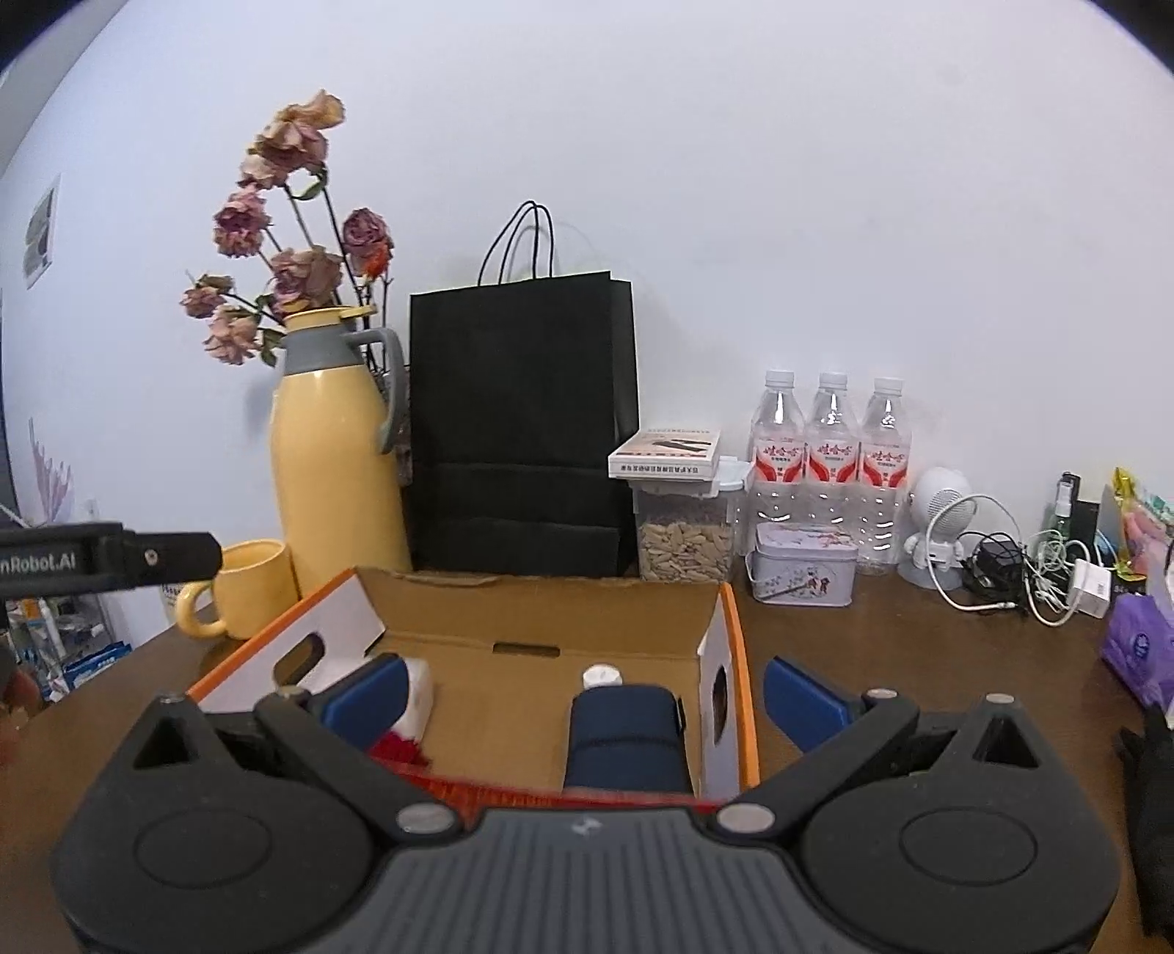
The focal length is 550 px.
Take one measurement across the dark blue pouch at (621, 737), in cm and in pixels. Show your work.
Physical span: about 6.9 cm
Edge pixels: (569, 734), (684, 741)
Span in pixels = sqrt((684 - 569)^2 + (741 - 734)^2) = 115 px
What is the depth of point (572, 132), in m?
0.546
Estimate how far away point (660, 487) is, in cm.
51.8
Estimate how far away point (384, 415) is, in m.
0.528
